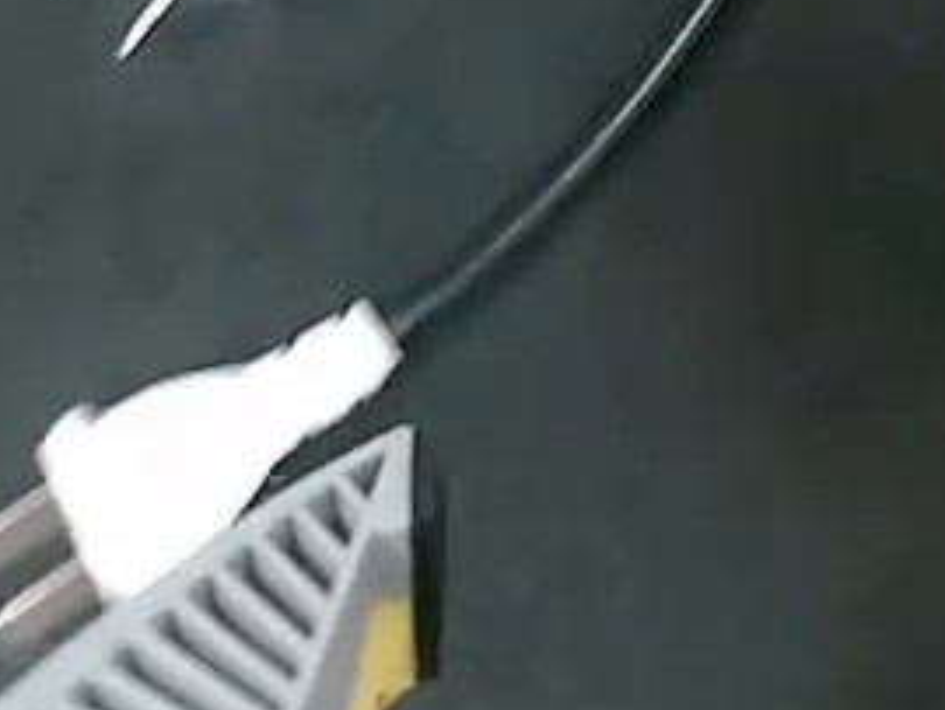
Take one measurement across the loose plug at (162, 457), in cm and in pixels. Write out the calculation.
Actual span ≈ 5.1 cm
Endpoints: (28, 562), (359, 304)
Span in pixels = √((359 − 28)² + (562 − 304)²) = 420 px
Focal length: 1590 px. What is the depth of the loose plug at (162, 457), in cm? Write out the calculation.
Depth = focal length × actual span / span in pixels = 1590 × 5.1 / 420 = 19.3 cm
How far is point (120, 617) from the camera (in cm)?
10.2
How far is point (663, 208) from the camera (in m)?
0.19
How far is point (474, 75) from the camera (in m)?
0.19
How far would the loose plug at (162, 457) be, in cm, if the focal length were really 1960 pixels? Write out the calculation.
Depth = focal length × actual span / span in pixels = 1960 × 5.1 / 420 = 23.8 cm
